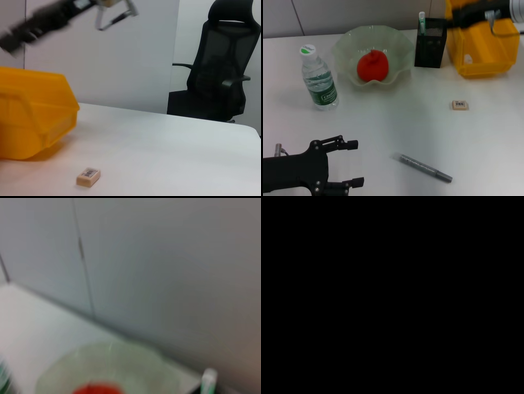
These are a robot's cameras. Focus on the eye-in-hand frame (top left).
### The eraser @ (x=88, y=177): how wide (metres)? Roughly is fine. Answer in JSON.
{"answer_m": 0.02}

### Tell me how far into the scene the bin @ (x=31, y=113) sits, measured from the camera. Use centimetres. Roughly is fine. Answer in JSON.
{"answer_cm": 46}

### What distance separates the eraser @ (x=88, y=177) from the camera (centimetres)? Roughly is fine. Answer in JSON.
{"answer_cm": 44}

